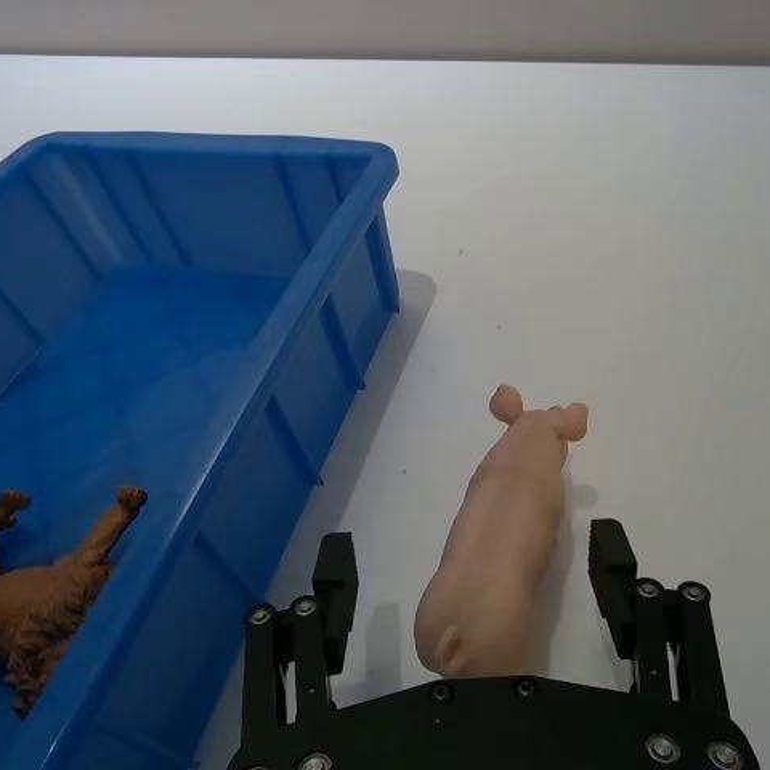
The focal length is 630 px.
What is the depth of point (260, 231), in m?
0.294
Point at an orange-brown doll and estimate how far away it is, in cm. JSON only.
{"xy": [24, 595], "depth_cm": 18.1}
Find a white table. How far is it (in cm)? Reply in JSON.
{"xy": [746, 241], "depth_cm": 30.1}
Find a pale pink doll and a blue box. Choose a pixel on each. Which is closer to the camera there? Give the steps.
Pale pink doll: pixel (506, 531), depth ≈ 16.5 cm
Blue box: pixel (186, 148), depth ≈ 27.0 cm
Depths: 16.5 < 27.0
Closer: pale pink doll
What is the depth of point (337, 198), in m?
0.269
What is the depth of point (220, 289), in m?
0.312
